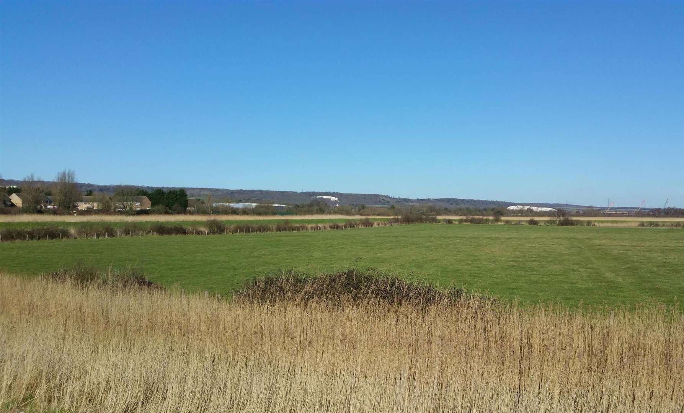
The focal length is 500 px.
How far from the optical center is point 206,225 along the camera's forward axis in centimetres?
6481

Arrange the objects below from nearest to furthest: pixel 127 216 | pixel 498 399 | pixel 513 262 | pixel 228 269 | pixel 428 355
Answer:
pixel 498 399
pixel 428 355
pixel 228 269
pixel 513 262
pixel 127 216

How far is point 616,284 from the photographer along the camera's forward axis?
24.2m

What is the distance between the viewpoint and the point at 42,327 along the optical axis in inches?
398

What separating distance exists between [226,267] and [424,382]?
22.9 m

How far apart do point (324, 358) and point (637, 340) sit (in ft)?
18.8

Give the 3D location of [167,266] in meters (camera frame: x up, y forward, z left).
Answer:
(-3.44, 28.62, 10.01)

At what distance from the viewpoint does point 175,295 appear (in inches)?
581

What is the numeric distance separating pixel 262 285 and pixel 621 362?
864cm

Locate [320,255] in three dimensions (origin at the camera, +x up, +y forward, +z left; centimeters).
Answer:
(-366, 3734, 158)

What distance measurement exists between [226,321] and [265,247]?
34071 mm

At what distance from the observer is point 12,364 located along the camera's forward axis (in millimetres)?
7590

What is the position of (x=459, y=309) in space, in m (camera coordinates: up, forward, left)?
(-2.32, 11.19, -2.65)

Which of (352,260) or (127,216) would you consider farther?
(127,216)

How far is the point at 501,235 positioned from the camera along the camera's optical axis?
64.8 m

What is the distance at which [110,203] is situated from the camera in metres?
79.8

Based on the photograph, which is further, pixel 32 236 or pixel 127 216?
pixel 127 216

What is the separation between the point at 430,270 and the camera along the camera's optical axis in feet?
91.8

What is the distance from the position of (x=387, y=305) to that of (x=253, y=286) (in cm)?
436

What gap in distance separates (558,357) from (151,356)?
6.95m

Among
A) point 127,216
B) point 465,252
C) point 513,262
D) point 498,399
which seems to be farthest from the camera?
point 127,216

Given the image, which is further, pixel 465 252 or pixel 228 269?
pixel 465 252

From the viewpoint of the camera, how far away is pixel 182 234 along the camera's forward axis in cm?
5891
